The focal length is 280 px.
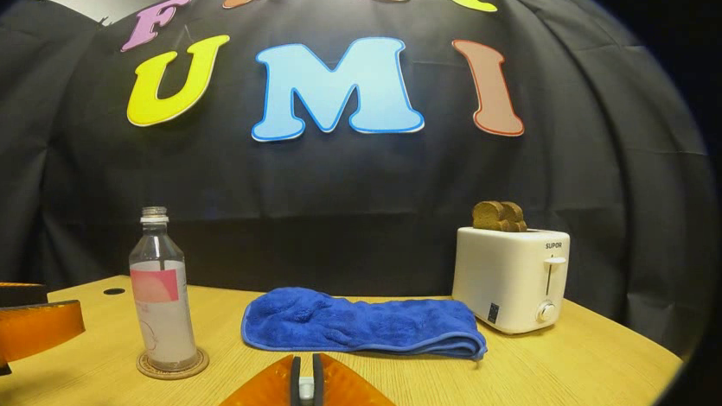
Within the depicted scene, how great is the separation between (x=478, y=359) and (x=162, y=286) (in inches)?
13.44

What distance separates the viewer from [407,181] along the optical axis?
565 mm

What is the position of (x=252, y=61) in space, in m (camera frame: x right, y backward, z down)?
(-0.245, -0.578, -0.422)

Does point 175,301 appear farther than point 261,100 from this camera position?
No

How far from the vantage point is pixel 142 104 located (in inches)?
20.83

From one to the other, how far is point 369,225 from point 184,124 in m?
0.524

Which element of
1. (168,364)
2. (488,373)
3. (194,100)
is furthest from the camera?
(194,100)

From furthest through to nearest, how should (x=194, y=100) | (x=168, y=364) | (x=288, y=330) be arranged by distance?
(x=194, y=100)
(x=288, y=330)
(x=168, y=364)

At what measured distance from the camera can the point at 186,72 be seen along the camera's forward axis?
555mm

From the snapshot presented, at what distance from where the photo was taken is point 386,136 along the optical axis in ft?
1.879

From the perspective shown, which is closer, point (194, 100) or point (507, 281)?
point (507, 281)

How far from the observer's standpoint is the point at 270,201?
54.8 centimetres

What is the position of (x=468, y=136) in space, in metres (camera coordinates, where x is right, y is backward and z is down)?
(0.253, -0.591, -0.177)

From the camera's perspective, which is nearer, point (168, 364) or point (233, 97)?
point (168, 364)

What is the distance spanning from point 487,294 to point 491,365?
0.480 ft

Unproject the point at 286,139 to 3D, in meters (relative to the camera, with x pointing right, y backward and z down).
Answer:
(-0.152, -0.558, -0.157)

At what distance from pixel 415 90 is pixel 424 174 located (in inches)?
9.26

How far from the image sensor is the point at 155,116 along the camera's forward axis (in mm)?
529

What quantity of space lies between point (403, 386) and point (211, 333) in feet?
0.899

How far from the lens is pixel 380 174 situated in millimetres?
563

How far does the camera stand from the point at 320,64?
1.922ft

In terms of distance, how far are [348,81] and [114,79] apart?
72.4 cm

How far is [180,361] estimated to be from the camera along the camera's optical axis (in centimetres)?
18.4
